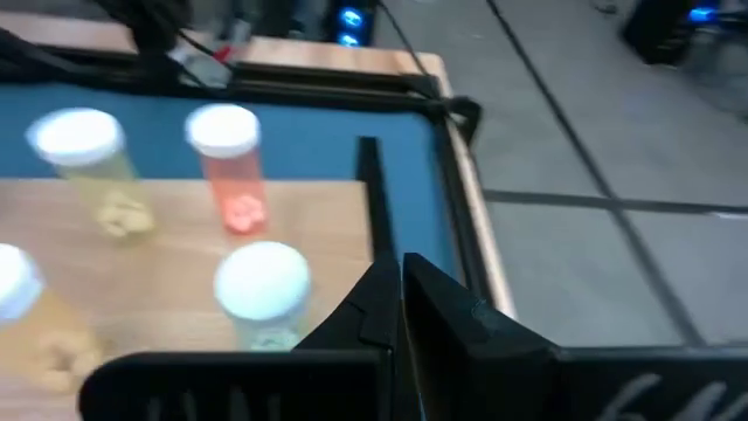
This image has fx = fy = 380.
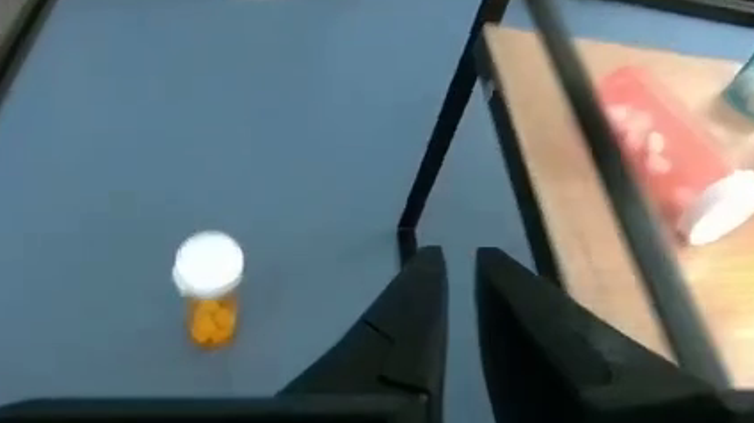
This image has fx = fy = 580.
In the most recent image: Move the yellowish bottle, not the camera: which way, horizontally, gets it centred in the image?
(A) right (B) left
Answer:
(A)
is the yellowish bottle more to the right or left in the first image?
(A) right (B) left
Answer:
(B)
